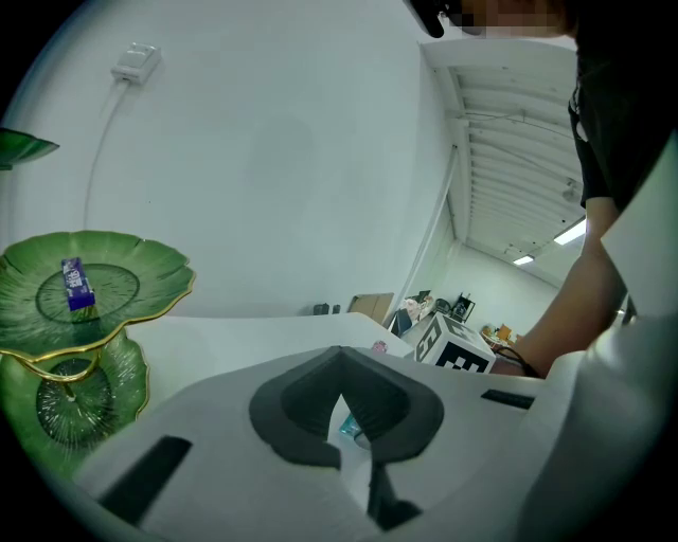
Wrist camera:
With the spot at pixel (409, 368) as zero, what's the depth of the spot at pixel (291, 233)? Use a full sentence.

Depth-wise, the spot at pixel (291, 233) exceeds the spot at pixel (409, 368) by 43.3 cm.

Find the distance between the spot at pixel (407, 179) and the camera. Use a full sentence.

In camera coordinates, the spot at pixel (407, 179) has a depth of 84.5 cm.

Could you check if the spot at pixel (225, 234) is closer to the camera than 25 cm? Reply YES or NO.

NO

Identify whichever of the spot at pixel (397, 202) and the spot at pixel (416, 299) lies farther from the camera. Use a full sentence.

As for the spot at pixel (397, 202) and the spot at pixel (416, 299), the farther away is the spot at pixel (416, 299).

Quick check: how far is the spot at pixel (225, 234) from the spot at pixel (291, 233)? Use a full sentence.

The straight-line distance between the spot at pixel (225, 234) and the spot at pixel (291, 233) is 20.1 cm.

